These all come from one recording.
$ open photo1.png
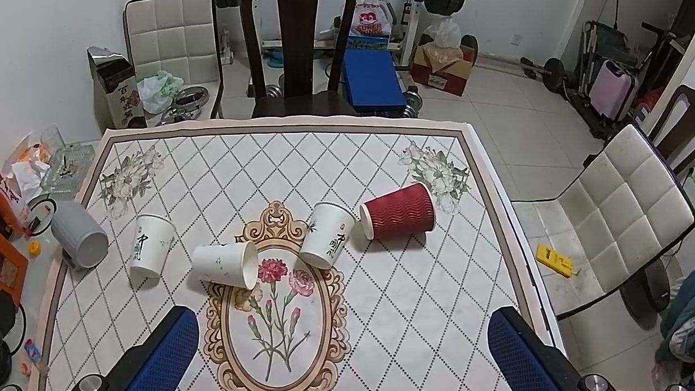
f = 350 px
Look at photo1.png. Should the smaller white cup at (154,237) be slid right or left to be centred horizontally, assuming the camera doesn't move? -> right
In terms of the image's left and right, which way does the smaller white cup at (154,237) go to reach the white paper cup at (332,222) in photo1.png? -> right
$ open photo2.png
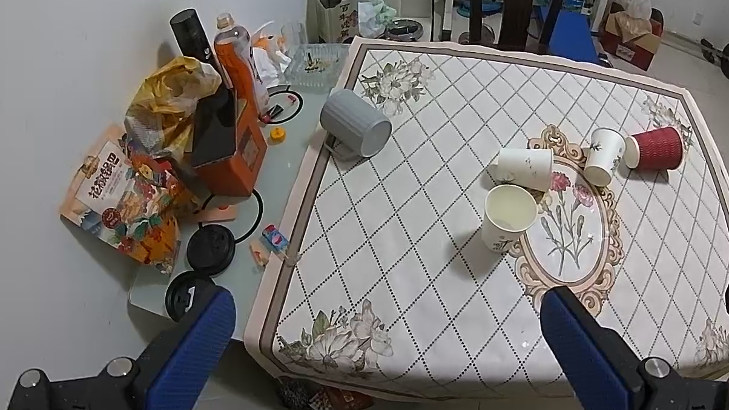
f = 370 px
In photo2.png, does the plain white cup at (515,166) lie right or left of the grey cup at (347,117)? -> right
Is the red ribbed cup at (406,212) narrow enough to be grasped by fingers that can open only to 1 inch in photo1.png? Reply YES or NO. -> NO
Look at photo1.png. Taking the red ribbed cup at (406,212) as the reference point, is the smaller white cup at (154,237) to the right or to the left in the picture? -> left
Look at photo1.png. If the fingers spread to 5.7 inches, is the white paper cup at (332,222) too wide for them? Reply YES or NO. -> NO
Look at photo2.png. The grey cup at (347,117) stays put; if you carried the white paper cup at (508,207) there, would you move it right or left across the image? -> left
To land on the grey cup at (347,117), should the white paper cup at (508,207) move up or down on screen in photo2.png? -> up
